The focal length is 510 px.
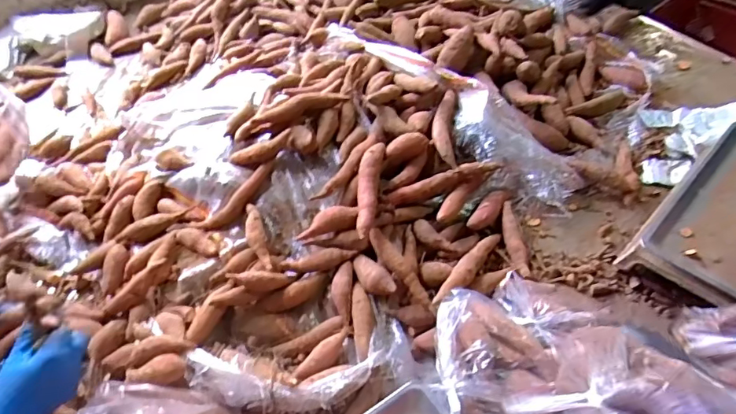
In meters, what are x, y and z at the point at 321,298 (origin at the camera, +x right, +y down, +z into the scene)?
(-0.071, 0.139, 0.768)

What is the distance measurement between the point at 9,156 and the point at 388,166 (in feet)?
2.28

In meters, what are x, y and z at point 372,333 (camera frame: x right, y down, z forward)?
(0.006, 0.177, 0.709)

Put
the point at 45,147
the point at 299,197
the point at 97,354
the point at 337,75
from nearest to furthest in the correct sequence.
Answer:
the point at 97,354, the point at 299,197, the point at 337,75, the point at 45,147

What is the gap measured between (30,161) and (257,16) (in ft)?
1.96

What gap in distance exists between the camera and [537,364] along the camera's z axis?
2.009 ft

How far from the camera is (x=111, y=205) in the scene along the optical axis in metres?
0.91

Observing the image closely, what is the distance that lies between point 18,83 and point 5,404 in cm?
94.8

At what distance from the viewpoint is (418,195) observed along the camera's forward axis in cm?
82.0

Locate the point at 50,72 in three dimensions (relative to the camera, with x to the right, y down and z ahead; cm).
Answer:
(-78.1, -33.2, 124.7)

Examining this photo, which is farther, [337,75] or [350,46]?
[350,46]

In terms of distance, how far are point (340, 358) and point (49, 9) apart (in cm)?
125.2

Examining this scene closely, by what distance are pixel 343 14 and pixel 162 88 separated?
447mm

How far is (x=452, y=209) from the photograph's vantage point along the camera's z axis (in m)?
0.80

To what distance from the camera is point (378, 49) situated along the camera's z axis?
1.03 metres

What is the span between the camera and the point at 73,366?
621 millimetres

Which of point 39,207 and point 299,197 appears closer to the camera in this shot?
point 299,197

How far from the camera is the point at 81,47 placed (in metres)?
1.27

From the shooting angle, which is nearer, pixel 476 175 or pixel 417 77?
pixel 476 175

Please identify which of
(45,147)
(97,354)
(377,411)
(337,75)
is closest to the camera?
(377,411)

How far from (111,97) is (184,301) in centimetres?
66.9

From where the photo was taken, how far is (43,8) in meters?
1.32

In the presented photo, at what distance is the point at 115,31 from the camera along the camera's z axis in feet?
4.20
